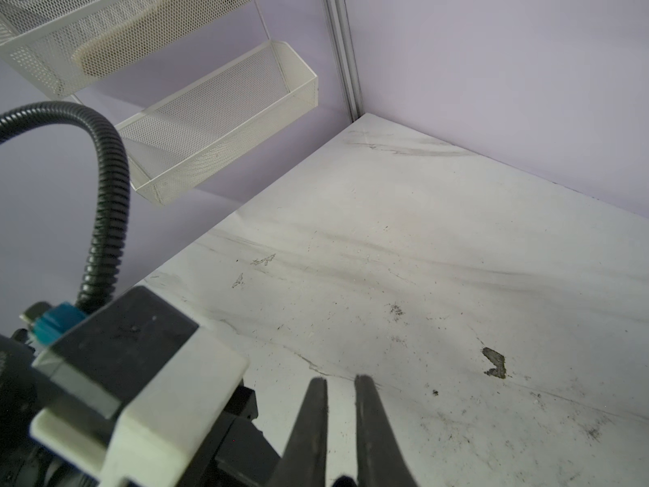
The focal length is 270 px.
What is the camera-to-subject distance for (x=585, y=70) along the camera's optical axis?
0.976ft

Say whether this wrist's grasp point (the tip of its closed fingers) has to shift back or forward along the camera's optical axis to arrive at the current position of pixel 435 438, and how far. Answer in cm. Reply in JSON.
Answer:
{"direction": "forward", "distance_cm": 18.2}

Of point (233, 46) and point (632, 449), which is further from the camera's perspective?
point (233, 46)

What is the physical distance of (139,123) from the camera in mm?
465

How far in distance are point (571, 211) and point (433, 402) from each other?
313 mm

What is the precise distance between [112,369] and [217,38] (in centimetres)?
55.2

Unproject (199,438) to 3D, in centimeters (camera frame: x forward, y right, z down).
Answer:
(7.4, -3.2, 4.7)

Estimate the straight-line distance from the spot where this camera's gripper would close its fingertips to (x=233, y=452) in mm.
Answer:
71

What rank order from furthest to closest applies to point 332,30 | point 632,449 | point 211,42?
point 332,30 > point 211,42 > point 632,449

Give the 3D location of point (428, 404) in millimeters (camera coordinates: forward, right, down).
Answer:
(295, 114, 163)

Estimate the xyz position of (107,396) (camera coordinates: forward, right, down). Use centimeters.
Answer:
(7.1, -5.3, 3.5)

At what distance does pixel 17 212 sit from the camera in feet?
1.507

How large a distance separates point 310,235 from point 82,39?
14.23 inches

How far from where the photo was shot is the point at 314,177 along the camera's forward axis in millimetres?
595

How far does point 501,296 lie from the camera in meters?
0.333

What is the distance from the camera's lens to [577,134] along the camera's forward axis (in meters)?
0.339

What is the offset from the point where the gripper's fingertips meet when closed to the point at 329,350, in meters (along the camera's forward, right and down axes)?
(0.270, 0.004, 0.084)

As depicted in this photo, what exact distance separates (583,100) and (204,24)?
49.8cm

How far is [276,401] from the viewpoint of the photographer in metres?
0.351

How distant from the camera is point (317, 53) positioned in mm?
589

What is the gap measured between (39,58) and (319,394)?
1.388ft

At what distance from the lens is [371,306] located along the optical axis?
38.1 centimetres

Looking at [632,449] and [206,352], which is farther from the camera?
[632,449]

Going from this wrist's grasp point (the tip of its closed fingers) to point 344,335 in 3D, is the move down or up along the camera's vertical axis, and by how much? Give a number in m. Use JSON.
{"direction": "down", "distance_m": 0.068}

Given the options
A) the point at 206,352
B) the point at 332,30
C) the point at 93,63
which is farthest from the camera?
the point at 332,30

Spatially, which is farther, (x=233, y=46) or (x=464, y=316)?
(x=233, y=46)

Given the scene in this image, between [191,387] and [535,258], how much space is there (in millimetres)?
411
